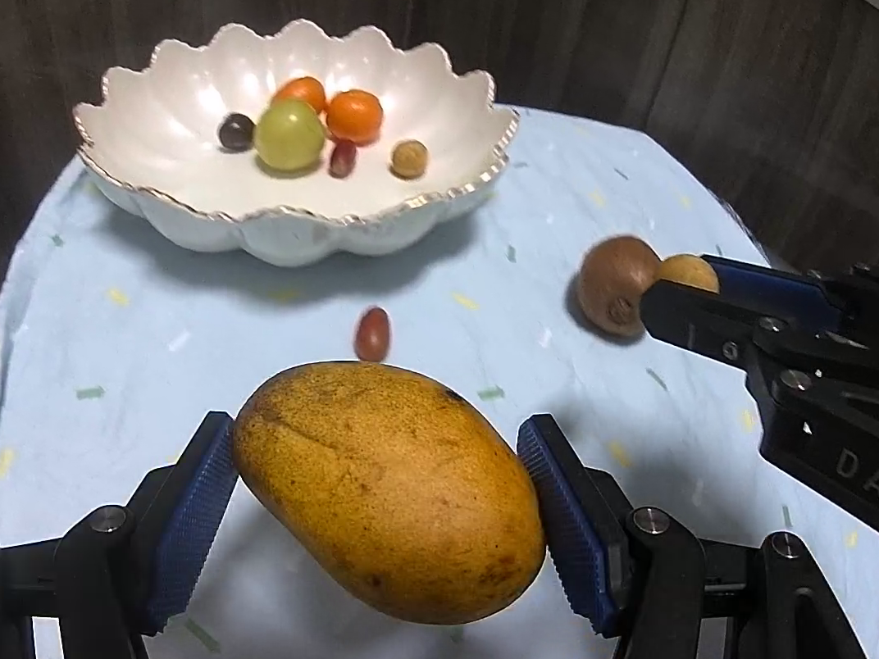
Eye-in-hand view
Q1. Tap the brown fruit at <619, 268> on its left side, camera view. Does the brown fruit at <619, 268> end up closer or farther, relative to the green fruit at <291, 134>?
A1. farther

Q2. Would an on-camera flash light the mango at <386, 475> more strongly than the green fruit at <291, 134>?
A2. yes

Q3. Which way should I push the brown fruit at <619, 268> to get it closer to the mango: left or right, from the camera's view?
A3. left

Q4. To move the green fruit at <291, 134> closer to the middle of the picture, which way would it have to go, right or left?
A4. right

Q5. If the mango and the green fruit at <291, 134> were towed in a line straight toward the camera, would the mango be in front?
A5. yes

